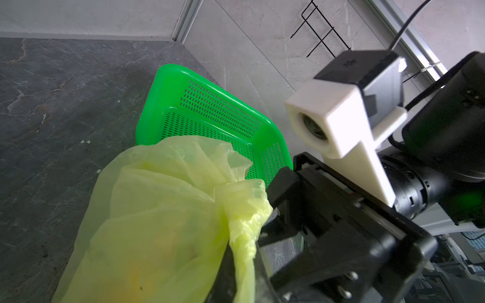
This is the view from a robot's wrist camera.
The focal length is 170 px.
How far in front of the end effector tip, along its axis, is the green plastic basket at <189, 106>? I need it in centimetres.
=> Along where the gripper points, the separation between its tips and the green plastic basket at <189, 106> is 37cm.
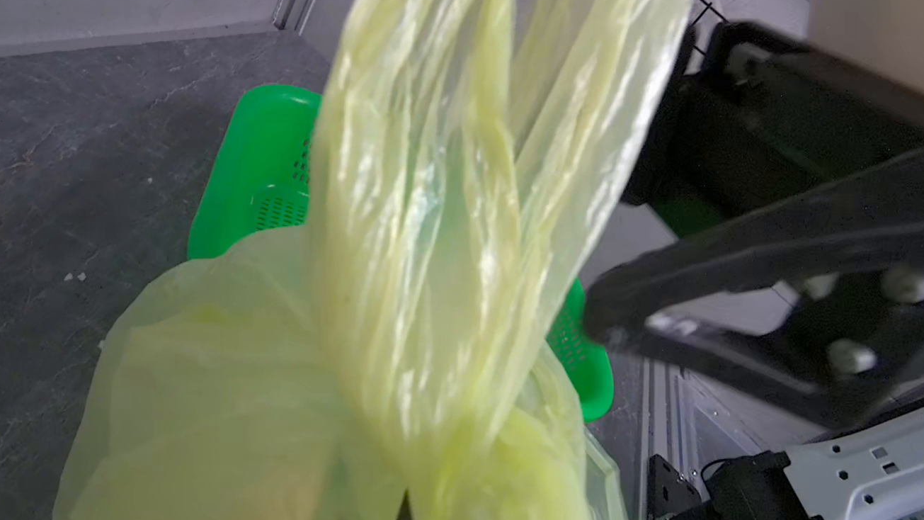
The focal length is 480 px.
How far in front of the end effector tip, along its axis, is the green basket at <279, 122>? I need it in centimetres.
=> Along where the gripper points, the separation between its tips and the green basket at <279, 122> is 38cm.
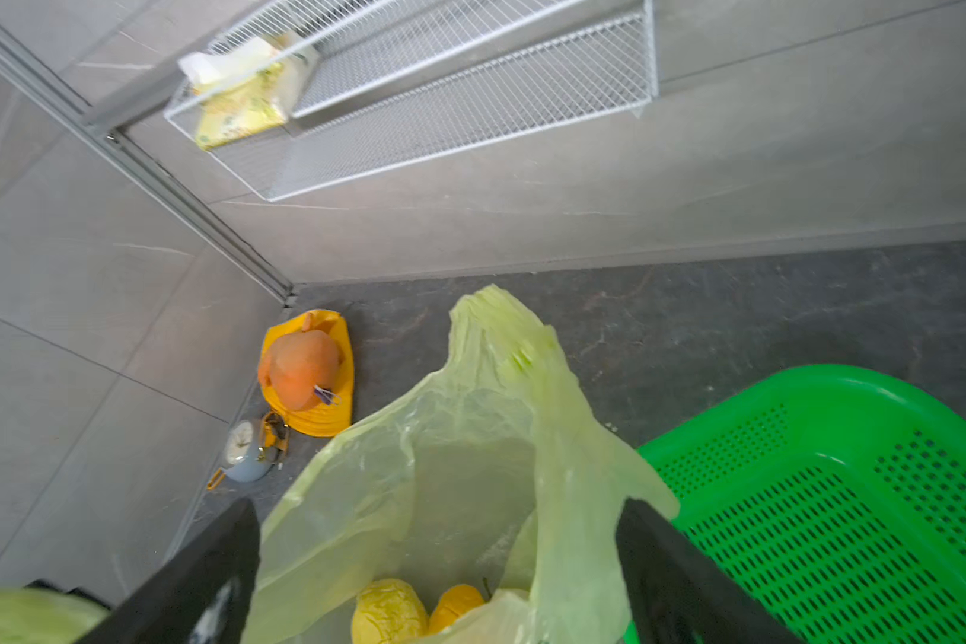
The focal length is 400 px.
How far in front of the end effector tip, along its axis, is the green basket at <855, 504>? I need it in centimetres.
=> Along where the gripper points, the separation between its tips and the green basket at <855, 504> is 16cm.
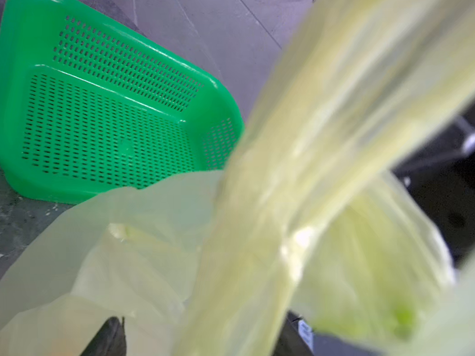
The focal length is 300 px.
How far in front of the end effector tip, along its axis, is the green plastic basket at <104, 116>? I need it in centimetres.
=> Along where the gripper points, the separation between its tips and the green plastic basket at <104, 116> is 38cm.
